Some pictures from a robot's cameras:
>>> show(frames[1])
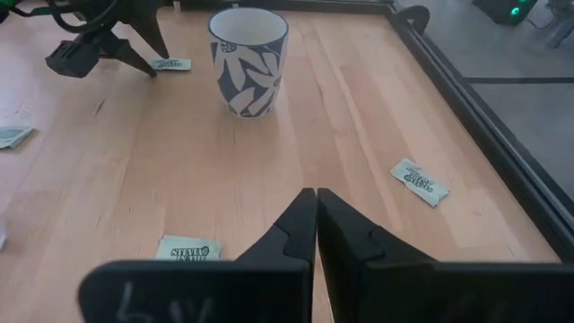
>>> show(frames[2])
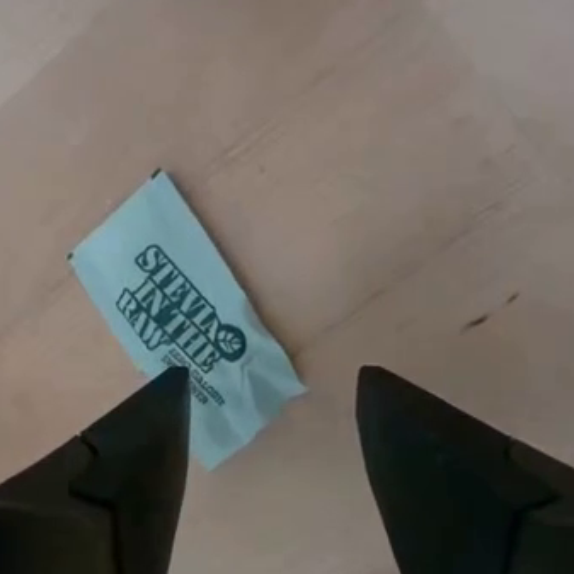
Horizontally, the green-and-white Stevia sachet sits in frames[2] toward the left.
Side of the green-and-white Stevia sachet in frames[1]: right.
